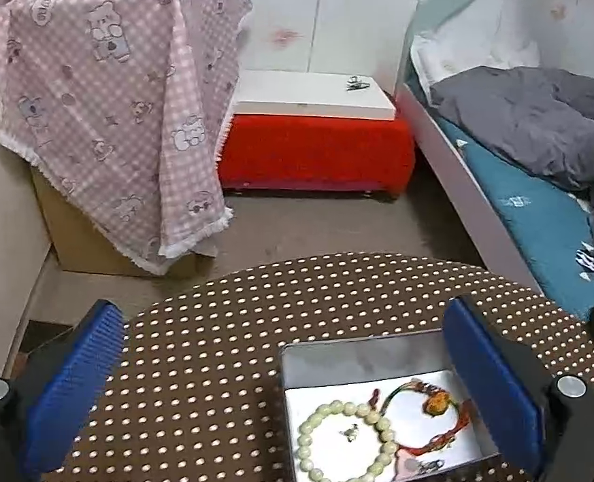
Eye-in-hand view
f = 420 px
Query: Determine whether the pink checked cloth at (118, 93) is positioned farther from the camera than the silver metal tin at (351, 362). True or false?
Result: True
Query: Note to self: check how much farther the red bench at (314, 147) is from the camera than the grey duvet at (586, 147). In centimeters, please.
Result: 44.0 centimetres
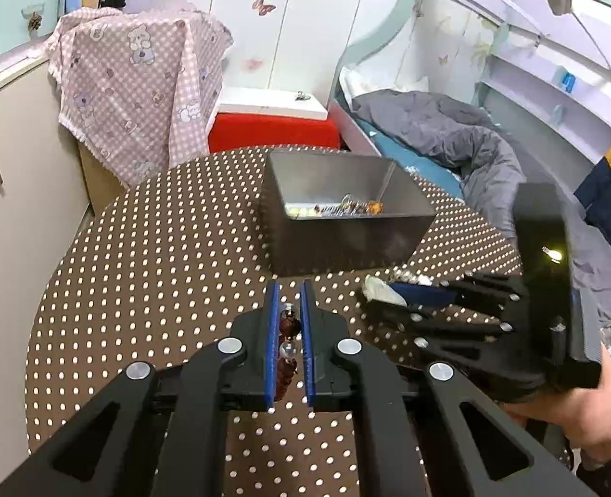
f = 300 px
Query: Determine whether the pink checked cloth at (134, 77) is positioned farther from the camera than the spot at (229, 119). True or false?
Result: False
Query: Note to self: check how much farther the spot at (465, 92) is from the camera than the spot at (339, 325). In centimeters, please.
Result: 166.3 centimetres
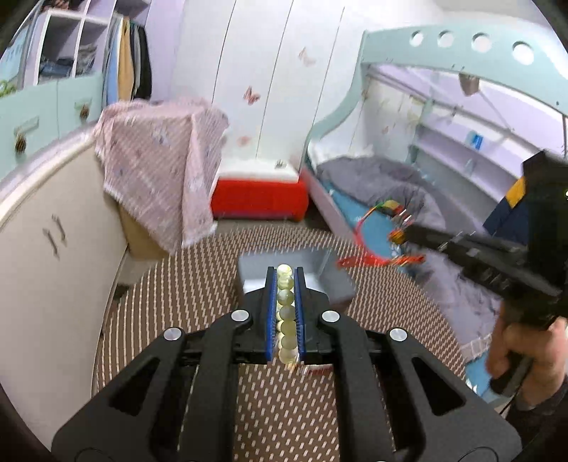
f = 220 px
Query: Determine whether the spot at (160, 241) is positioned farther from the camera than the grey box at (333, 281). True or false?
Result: True
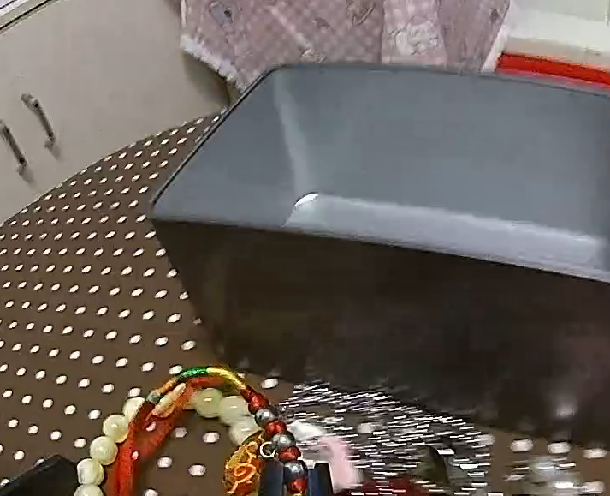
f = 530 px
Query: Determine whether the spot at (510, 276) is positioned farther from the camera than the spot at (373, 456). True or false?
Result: False
